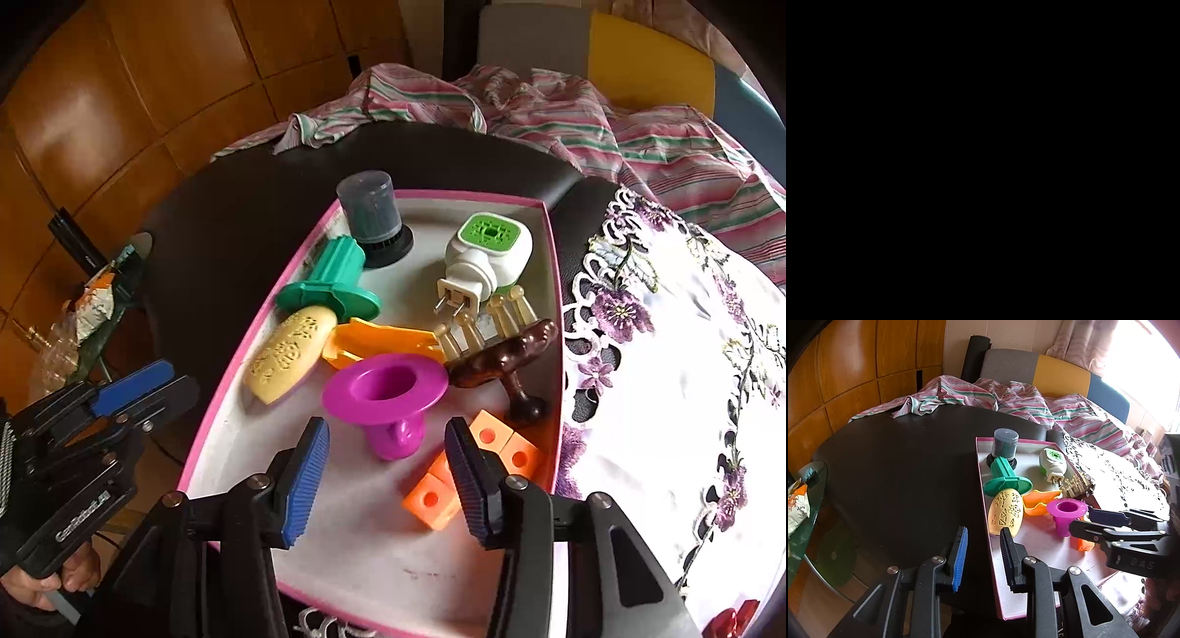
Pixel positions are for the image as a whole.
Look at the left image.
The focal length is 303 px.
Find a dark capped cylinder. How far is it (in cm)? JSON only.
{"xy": [370, 211], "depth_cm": 20.5}
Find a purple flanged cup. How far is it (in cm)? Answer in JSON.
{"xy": [388, 386], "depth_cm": 14.9}
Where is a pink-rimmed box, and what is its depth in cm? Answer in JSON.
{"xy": [240, 356], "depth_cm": 18.4}
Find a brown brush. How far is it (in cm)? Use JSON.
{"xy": [505, 357], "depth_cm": 11.9}
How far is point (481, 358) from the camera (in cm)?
12.5
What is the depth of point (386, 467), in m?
0.156
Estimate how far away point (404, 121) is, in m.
0.471
